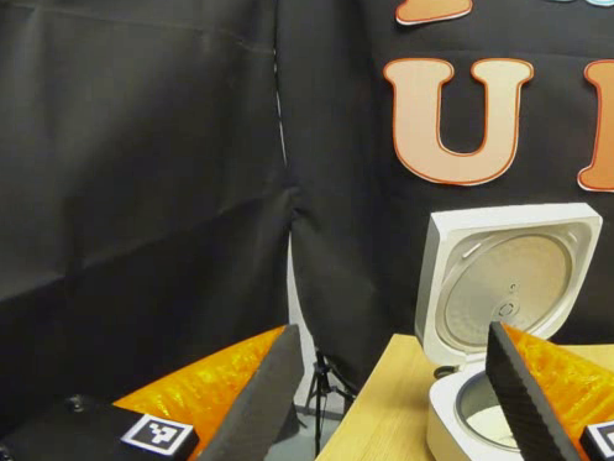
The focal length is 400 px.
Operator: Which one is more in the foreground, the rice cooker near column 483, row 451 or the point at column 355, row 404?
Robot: The rice cooker near column 483, row 451
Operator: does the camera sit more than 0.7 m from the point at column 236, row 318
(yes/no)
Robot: Yes
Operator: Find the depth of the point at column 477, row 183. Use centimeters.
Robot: 81.7 cm
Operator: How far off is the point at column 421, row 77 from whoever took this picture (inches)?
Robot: 32.4 in
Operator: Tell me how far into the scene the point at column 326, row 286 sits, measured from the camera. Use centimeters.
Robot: 110.3 cm
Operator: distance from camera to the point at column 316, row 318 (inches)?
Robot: 44.9 in
